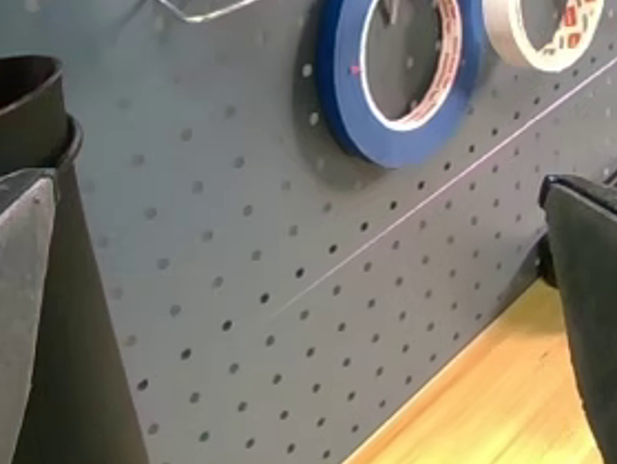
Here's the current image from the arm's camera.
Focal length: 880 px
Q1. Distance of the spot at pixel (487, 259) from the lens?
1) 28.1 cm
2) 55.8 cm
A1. 2

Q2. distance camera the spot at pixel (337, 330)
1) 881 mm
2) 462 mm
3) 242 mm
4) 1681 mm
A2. 2

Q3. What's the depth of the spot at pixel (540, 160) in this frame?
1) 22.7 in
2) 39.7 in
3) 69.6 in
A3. 1

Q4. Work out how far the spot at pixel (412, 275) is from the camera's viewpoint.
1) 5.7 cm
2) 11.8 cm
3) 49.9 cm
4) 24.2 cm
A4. 3

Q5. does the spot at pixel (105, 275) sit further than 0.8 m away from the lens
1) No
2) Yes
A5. 1

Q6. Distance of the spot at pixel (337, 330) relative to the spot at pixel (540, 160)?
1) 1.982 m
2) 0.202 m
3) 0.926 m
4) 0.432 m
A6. 2

